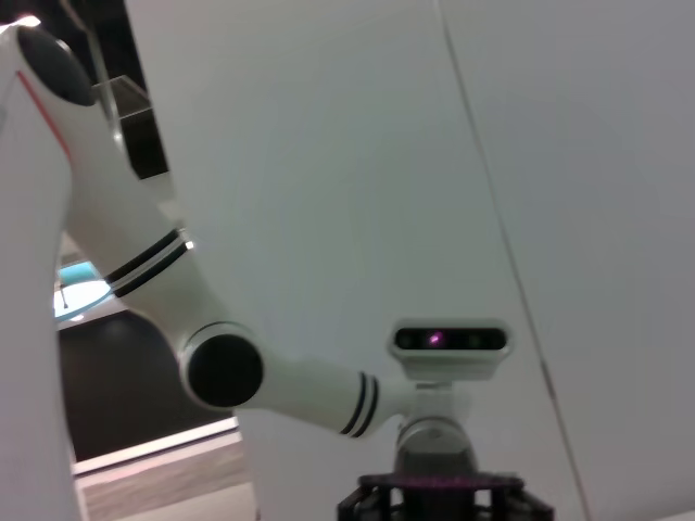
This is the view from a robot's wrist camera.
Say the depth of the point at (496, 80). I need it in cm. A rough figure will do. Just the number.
77
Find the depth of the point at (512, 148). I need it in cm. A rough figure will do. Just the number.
76
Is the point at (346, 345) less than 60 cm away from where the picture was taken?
No.
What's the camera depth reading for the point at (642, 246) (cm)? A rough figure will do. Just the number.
75
